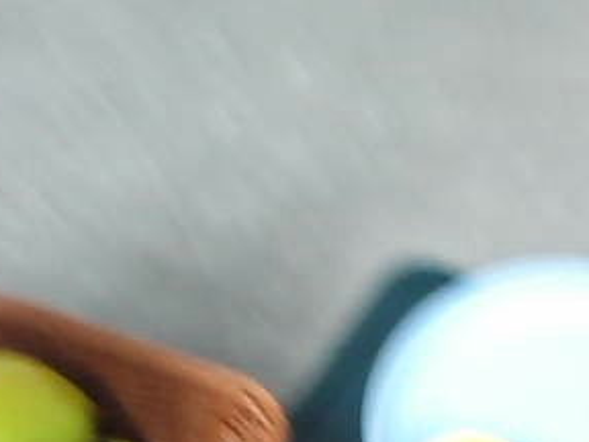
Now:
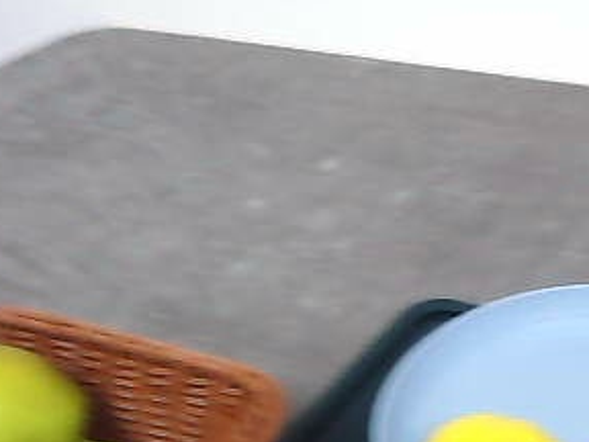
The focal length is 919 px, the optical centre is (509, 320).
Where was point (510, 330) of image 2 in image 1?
[493, 314]
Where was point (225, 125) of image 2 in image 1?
[185, 14]
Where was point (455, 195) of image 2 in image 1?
[433, 123]
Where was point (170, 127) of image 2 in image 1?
[125, 14]
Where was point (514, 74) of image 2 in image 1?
out of view
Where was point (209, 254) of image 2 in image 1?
[185, 191]
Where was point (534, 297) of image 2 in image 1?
[517, 281]
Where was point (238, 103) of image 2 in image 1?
out of view
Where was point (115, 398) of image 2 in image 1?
[117, 394]
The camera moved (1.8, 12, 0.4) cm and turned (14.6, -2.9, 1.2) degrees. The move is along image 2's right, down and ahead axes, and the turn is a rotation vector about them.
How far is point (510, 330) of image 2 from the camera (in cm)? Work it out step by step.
In image 1: (493, 314)
Lens distortion: small
Without the rotation = (493, 314) rotated by (-14.6, 2.9, -1.2) degrees = (542, 553)
Shift in y = 553 - 330 = 223 px
Pixels from centre = 553 - 320 = 233 px
Depth = (focal length × move down - pixels from centre × move ahead) / shift = (919 × 12 - 233 × 0.4) / 223 = (11028 - 93.2) / 223 = 10934.8 / 223 = 49.0 cm
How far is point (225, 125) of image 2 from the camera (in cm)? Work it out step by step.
In image 1: (185, 14)
Lens distortion: small
Without the rotation = (185, 14) rotated by (-14.6, 2.9, -1.2) degrees = (247, 267)
Shift in y = 267 - 125 = 142 px
Pixels from centre = 267 - 320 = -53 px
Depth = (focal length × move down - pixels from centre × move ahead) / shift = (919 × 12 - (-53) × 0.4) / 142 = (11028 - (-21.2)) / 142 = 11049.2 / 142 = 77.8 cm
